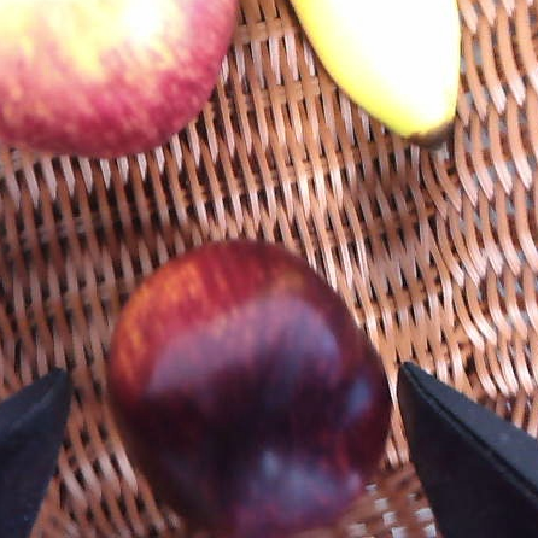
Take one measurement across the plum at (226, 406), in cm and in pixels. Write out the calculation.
Actual size: about 5.2 cm
Edge pixels: (135, 466), (355, 324)
Size in pixels = sqrt((355 - 135)^2 + (466 - 324)^2) = 262 px
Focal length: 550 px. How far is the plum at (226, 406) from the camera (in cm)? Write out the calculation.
Distance from the camera = focal length * actual size / size in pixels = 550 * 5.2 / 262 = 10.9 cm
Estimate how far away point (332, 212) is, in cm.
16.6
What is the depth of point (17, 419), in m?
0.098
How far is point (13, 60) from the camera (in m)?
0.095
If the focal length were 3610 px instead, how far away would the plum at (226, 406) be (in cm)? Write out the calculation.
Distance from the camera = focal length * actual size / size in pixels = 3610 * 5.2 / 262 = 71.6 cm
